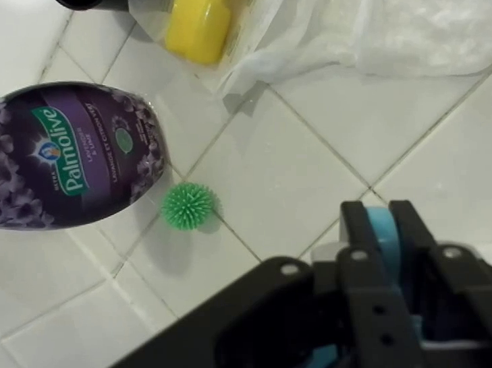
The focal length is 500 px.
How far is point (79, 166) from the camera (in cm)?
33.1
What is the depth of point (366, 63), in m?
0.318
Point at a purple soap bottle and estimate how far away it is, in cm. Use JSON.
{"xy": [50, 161], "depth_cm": 31.4}
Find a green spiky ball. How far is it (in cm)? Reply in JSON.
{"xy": [191, 199], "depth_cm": 38.2}
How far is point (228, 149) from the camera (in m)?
0.388
